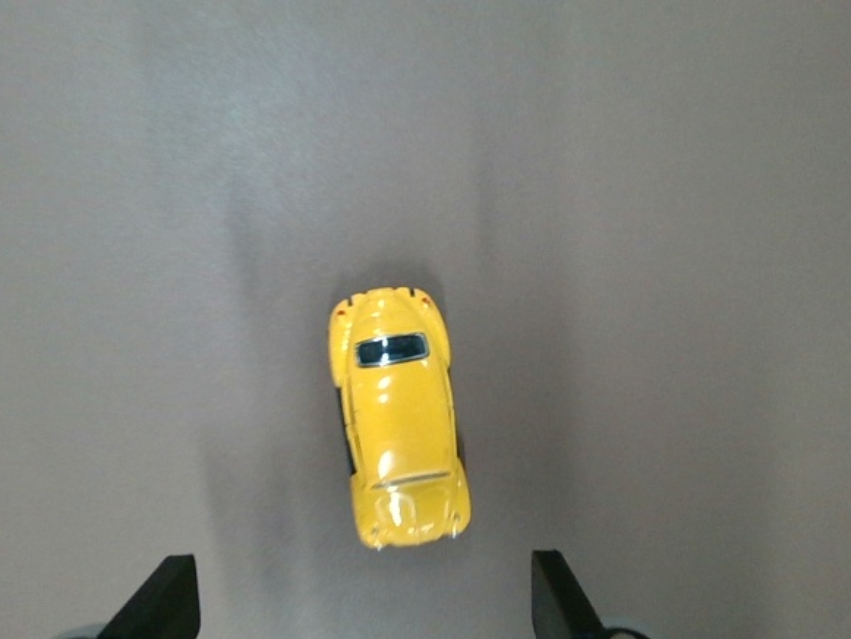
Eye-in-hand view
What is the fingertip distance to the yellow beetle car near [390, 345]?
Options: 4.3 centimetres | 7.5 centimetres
7.5 centimetres
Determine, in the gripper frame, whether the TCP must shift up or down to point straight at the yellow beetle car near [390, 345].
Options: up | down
up
